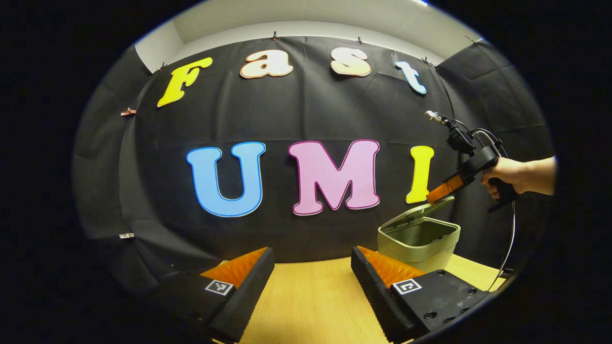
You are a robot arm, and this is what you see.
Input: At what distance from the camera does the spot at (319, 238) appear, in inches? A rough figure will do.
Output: 24 in
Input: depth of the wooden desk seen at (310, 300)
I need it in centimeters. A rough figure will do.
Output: 38 cm
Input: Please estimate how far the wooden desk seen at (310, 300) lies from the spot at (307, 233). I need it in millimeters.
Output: 303 mm
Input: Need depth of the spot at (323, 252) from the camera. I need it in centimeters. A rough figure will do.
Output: 62 cm
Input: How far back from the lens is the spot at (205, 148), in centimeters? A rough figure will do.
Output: 54 cm
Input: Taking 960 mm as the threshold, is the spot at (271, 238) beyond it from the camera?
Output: no
